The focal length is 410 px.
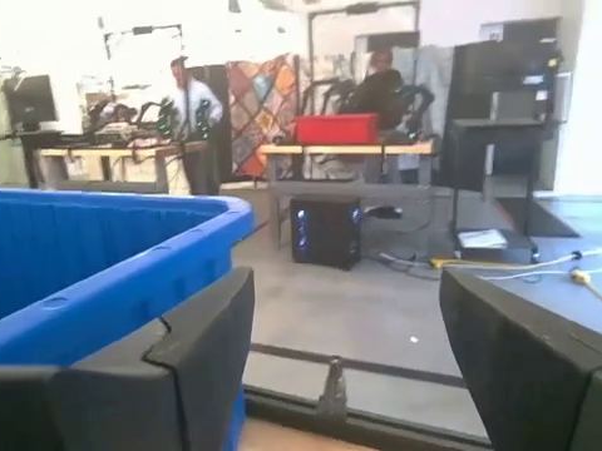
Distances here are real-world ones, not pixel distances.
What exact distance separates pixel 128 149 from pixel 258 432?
3307mm

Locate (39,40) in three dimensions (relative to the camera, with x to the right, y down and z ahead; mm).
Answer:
(-2547, -1803, 3896)

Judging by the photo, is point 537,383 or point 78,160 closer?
point 537,383

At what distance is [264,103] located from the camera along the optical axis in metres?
4.003

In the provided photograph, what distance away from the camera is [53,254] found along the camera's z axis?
1.314ft

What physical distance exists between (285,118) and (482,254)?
2.206m

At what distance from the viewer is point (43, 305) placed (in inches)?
6.24

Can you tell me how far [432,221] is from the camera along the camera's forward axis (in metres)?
2.974

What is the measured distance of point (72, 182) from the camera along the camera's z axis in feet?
12.065

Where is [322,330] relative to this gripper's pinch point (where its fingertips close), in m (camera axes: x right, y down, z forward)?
(0.108, 0.545, 2.080)

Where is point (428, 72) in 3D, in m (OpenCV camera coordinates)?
(1.059, -1.278, 3.354)

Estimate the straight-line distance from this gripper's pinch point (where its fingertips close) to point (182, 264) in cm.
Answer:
13.7

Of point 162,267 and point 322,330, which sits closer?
point 162,267

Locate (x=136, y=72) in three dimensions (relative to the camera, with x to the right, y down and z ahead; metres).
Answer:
(-1.638, -1.527, 3.998)

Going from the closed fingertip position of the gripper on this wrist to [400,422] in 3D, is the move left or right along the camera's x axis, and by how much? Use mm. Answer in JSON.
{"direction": "right", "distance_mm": 76}

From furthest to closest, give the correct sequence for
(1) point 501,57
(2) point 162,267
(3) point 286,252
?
(3) point 286,252
(1) point 501,57
(2) point 162,267

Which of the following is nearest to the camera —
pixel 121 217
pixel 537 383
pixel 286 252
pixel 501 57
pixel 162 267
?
pixel 537 383

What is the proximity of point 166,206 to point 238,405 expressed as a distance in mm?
181

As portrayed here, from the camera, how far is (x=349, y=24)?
3530 millimetres

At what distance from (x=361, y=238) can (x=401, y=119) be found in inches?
39.70

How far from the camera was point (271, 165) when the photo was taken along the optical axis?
3245mm

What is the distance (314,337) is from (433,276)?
1.106 metres

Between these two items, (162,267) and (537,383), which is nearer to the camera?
(537,383)

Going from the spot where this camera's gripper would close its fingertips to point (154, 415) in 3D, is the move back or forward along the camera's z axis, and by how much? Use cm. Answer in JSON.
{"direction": "back", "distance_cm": 4.9}

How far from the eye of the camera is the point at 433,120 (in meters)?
3.262

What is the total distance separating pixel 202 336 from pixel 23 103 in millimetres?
4756

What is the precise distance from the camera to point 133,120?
363.7cm
